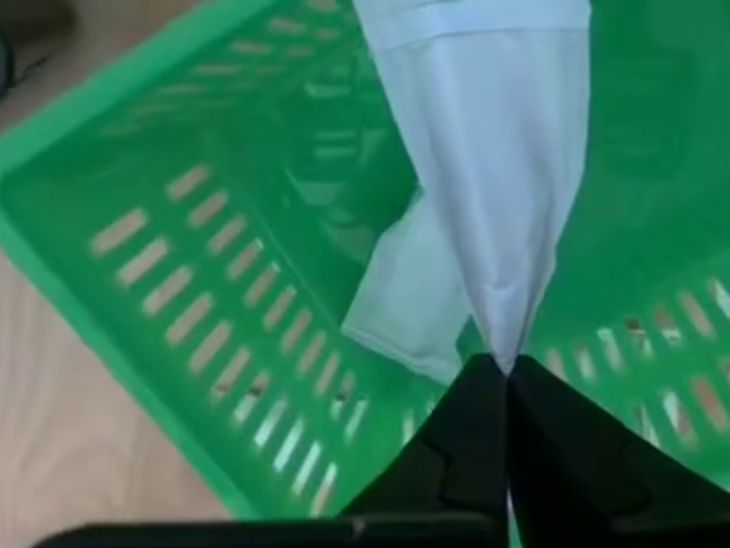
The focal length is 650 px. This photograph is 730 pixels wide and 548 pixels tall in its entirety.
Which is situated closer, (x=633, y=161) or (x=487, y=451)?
(x=487, y=451)

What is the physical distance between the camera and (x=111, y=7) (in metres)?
0.142

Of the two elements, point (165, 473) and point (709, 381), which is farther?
point (165, 473)

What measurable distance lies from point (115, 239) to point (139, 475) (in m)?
0.109

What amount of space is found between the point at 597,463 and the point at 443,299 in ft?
0.284

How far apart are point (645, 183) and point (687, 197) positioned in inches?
0.41

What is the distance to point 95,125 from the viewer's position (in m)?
0.099

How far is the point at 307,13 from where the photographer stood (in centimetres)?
9.8

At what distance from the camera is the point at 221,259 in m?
0.139

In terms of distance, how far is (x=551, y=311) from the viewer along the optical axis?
0.156m

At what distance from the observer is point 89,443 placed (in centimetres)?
19.9

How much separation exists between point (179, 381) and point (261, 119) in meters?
0.060

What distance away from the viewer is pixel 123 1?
14.1 centimetres

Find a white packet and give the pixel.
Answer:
(491,159)

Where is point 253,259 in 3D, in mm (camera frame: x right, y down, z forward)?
(-24, -3, 148)

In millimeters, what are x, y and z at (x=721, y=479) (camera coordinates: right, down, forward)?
(63, 36, 108)

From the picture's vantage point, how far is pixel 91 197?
0.381 feet

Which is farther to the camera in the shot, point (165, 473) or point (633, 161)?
point (165, 473)

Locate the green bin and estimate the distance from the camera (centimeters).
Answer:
(173,259), 12.8 centimeters
